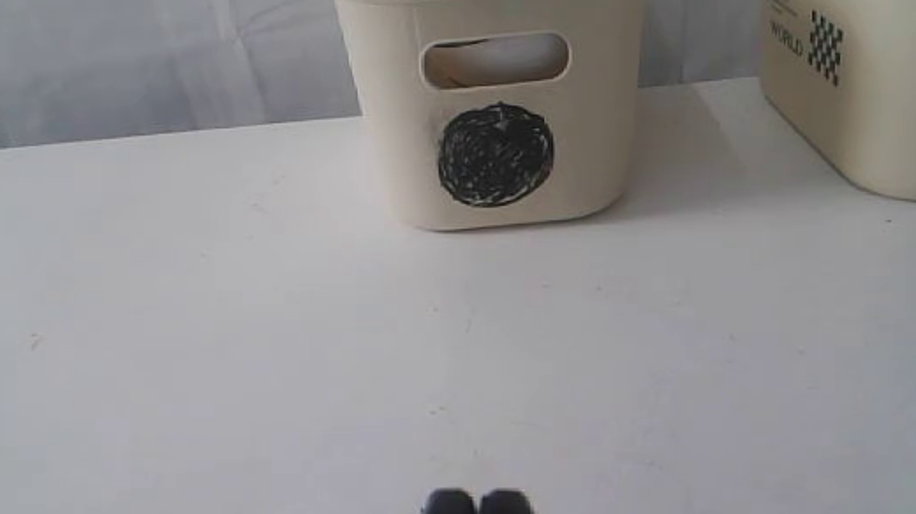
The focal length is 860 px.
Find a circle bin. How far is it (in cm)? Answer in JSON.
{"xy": [497, 92], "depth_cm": 46.6}
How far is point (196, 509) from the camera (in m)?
0.355
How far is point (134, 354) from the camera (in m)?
0.454
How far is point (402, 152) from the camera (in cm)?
49.6
